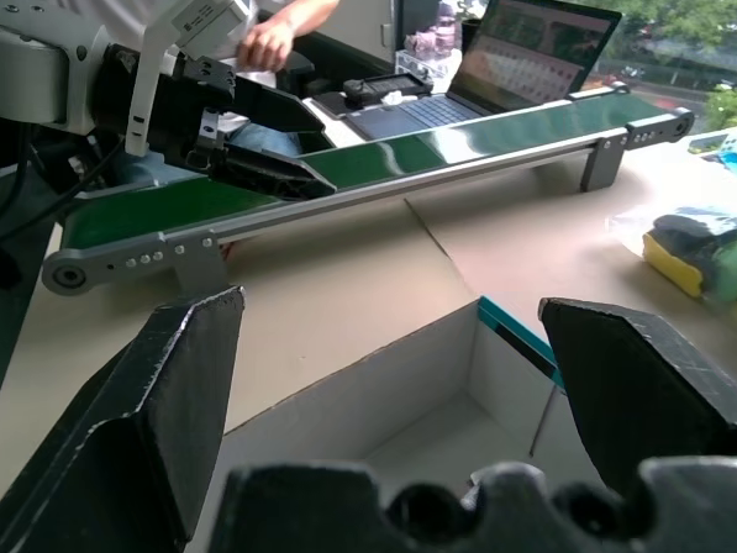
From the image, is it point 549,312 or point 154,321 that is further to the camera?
point 549,312

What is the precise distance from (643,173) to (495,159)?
236 millimetres

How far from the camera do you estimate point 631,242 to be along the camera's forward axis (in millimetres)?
479

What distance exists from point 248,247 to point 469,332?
10.32 inches

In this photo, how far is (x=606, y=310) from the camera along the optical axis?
0.083 metres

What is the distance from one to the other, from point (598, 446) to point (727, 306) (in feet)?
1.345

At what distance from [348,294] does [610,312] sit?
0.360m

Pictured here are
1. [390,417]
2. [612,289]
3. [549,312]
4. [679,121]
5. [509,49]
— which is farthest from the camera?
[509,49]

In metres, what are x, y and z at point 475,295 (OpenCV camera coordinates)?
(0.095, 0.017, 0.432)

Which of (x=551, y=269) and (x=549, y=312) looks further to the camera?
(x=551, y=269)

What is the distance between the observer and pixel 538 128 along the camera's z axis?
1.752 feet

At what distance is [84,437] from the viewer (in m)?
0.055

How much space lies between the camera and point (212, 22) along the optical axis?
0.251m

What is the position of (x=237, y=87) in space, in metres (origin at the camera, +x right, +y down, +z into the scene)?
(-0.084, -0.123, 0.312)

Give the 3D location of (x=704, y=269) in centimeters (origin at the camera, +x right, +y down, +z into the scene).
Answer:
(27.7, -0.6, 40.1)

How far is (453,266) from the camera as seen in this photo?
466 mm

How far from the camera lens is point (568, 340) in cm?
9.4

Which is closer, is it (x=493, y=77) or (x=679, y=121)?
(x=679, y=121)

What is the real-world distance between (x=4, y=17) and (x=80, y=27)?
0.034m

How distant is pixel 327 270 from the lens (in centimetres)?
45.9

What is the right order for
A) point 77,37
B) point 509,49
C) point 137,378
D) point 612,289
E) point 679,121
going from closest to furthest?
point 137,378, point 77,37, point 612,289, point 679,121, point 509,49

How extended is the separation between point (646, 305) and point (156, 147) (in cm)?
40.2

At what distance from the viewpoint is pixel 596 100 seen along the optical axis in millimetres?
587
